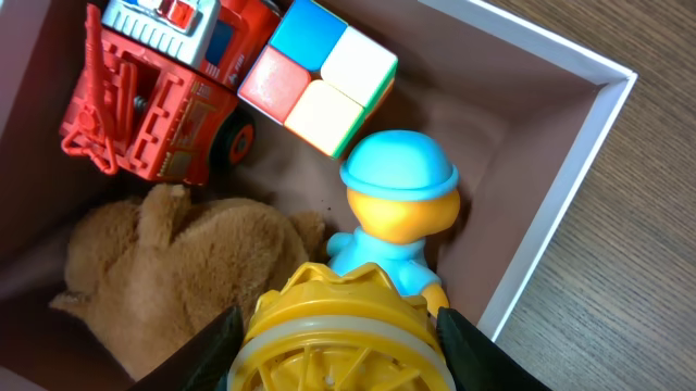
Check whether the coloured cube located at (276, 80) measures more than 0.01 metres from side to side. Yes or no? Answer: yes
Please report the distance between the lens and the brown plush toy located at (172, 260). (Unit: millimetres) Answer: 135 millimetres
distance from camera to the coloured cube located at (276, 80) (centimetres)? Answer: 14.9 centimetres
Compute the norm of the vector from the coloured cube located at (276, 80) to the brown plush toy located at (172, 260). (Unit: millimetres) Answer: 84 millimetres
